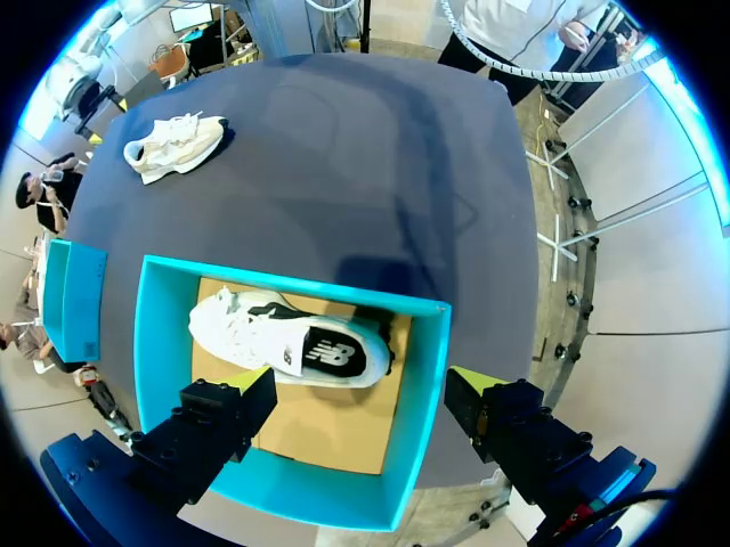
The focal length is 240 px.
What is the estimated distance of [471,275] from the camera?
1.172 feet

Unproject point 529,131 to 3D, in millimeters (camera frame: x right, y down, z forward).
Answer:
(1297, -1146, 1268)

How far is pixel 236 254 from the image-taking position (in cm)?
36.1

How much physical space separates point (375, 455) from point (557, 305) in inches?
55.95

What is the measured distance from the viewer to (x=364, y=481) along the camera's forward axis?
0.926 ft

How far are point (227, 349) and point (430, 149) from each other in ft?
1.517

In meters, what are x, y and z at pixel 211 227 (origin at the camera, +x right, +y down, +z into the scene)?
(-0.273, -0.094, 0.368)

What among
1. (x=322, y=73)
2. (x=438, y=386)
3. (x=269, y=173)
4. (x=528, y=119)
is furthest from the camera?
(x=528, y=119)

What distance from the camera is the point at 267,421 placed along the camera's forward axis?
318 millimetres

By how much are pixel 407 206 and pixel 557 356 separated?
1.427m

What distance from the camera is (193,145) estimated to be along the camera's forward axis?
1.107ft

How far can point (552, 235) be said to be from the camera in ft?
3.817

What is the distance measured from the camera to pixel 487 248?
364 mm

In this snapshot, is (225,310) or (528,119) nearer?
(225,310)

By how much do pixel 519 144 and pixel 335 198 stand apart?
440 millimetres

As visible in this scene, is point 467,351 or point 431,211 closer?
point 467,351

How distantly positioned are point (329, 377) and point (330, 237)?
8.17 inches

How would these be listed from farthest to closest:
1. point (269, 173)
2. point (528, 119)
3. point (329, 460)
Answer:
point (528, 119)
point (269, 173)
point (329, 460)

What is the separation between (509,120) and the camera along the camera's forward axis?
41.0 centimetres

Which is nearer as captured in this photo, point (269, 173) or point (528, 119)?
point (269, 173)

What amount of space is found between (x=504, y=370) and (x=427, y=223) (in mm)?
281

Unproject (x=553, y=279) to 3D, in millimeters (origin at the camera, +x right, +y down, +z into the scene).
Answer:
(1160, 4, 1128)

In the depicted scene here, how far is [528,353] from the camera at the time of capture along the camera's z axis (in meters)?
0.338
